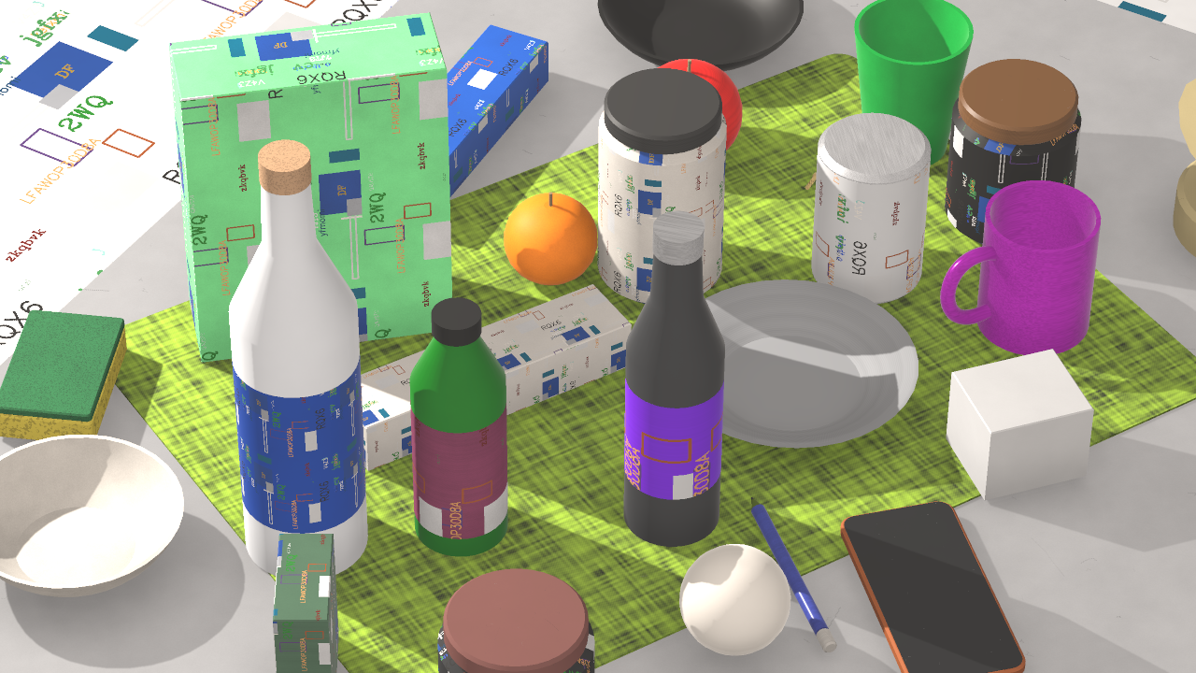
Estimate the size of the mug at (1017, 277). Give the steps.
Actual size ~ 11.3 cm
Opposite edges: (1009, 351), (1029, 180)
Size in pixels = sqrt((1029 - 1009)**2 + (351 - 180)**2) = 172 px
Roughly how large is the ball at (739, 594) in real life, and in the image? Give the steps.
Actual size ~ 6.6 cm
Opposite edges: (695, 639), (774, 560)
Size in pixels = sqrt((774 - 695)**2 + (639 - 560)**2) = 112 px
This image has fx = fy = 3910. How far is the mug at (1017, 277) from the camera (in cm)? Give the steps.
Depth = focal length * actual size / size in pixels = 3910 * 11.3 / 172 = 256.9 cm
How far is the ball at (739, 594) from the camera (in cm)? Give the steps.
Depth = focal length * actual size / size in pixels = 3910 * 6.6 / 112 = 230.4 cm
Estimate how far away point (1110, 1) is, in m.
4.165
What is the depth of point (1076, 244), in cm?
251.2
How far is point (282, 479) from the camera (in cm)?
234.5
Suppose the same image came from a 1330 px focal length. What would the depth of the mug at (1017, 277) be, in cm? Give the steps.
Depth = focal length * actual size / size in pixels = 1330 * 11.3 / 172 = 87.4 cm
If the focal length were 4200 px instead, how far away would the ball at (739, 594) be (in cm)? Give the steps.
Depth = focal length * actual size / size in pixels = 4200 * 6.6 / 112 = 247.5 cm
